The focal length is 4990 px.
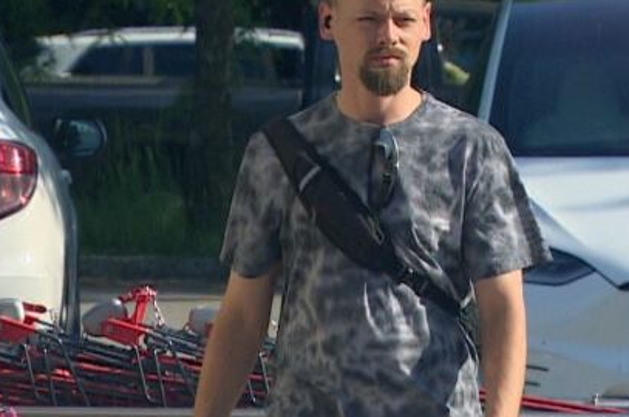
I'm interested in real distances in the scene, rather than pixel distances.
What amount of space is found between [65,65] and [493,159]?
47.2 metres

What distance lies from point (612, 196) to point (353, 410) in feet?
31.4

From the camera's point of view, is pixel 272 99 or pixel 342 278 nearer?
pixel 342 278

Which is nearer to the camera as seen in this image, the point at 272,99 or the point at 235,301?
the point at 235,301

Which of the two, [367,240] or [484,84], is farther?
[484,84]

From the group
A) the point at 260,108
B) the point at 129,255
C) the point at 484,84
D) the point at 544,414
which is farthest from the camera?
the point at 260,108

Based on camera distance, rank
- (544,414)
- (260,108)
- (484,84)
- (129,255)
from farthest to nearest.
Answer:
(260,108) → (129,255) → (484,84) → (544,414)

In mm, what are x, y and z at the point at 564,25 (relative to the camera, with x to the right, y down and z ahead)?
(1002, -733, 19980)

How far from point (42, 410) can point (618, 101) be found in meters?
9.78

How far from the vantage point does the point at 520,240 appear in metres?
8.30

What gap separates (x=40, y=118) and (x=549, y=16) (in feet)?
81.6

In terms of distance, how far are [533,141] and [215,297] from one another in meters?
14.7

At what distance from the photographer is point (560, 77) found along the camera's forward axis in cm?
1943

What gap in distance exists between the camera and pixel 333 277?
8273mm

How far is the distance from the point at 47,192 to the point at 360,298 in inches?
463

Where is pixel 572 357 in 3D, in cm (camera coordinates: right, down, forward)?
(86, 50, 1671)

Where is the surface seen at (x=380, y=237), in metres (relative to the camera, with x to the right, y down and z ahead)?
(0.11, 0.05, 8.20)

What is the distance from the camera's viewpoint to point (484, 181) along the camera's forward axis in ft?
27.2

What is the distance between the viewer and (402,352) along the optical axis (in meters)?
8.19

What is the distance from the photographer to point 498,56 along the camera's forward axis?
1962 centimetres

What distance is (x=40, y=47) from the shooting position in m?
44.7

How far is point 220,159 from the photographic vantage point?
38665 mm

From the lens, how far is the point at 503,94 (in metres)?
19.2
